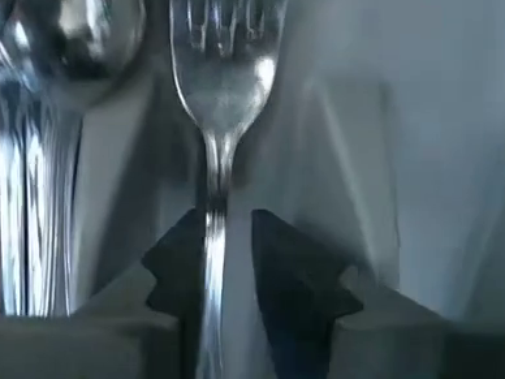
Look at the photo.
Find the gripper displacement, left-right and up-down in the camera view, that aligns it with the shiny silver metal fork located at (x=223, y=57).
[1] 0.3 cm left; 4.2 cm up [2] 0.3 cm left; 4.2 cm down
1
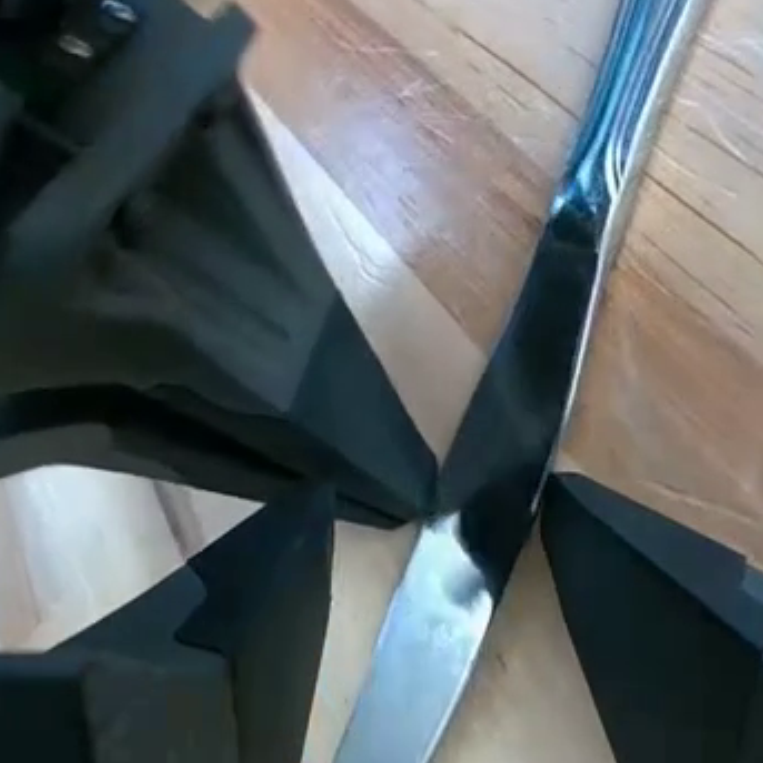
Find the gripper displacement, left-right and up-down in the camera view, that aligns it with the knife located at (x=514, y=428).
1.1 cm right; 0.9 cm up.
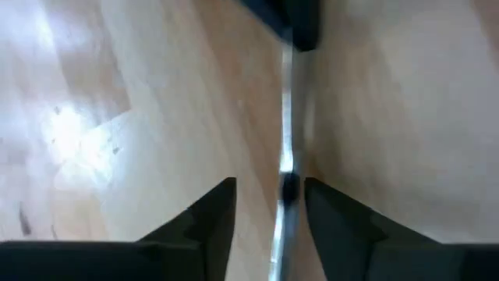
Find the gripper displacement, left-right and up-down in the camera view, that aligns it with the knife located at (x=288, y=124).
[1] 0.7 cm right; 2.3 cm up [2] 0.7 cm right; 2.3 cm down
1
